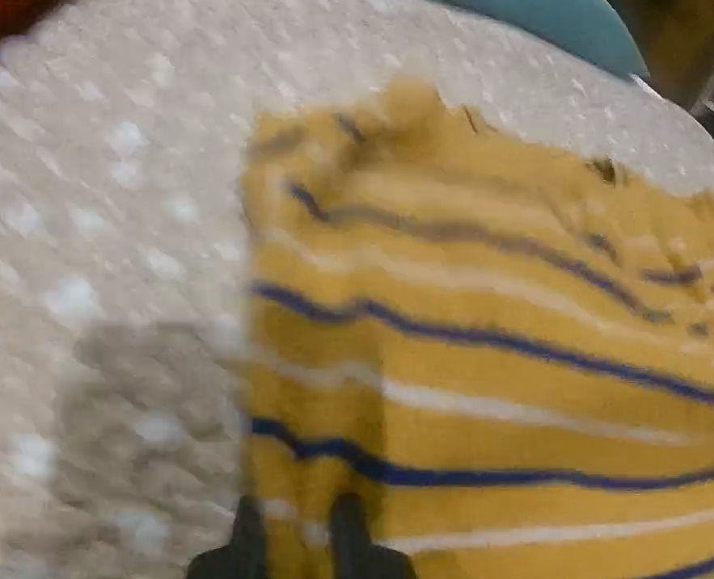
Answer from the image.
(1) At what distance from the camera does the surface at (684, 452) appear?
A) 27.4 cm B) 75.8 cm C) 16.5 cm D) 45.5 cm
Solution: C
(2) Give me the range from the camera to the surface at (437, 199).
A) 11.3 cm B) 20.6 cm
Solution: B
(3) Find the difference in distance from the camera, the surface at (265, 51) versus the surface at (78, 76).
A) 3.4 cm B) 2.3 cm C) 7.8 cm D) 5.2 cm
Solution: C
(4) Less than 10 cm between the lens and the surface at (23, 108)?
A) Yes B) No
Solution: B
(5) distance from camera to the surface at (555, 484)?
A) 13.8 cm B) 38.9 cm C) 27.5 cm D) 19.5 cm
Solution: A
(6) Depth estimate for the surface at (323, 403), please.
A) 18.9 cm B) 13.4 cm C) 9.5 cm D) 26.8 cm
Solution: B
